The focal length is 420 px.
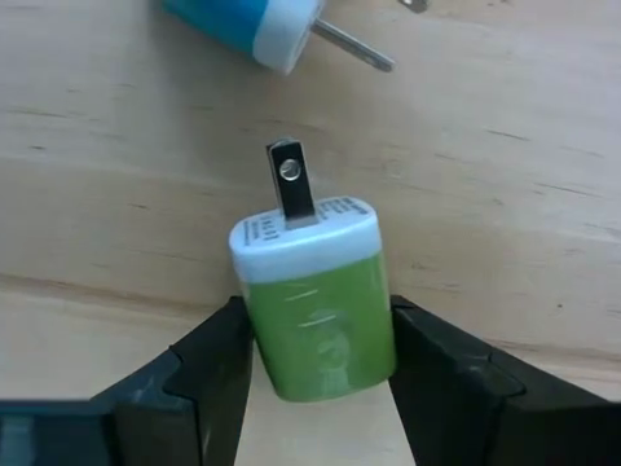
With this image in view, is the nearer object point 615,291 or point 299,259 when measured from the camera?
point 299,259

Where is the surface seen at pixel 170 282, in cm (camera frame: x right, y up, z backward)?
(-3.5, -1.2, -10.3)

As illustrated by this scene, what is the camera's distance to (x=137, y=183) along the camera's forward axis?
0.096m

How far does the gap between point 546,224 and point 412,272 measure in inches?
1.31

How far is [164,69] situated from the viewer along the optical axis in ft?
0.295

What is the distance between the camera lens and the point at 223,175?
0.316 feet

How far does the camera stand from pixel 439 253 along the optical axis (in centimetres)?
10.4

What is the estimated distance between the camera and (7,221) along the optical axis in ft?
0.317

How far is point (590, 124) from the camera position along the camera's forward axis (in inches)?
3.84

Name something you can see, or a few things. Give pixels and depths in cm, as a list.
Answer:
- green charger plug [317,311]: 7.9 cm
- blue plug [249,26]: 6.6 cm

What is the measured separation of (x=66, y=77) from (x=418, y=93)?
0.078m

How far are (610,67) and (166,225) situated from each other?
0.105 meters

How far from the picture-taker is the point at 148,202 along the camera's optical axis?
0.097 m

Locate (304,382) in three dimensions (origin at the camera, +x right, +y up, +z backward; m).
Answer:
(-0.001, -0.029, -0.082)

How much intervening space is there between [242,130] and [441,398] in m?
0.067

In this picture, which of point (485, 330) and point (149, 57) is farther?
point (485, 330)

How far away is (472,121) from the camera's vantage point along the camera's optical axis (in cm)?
9.6
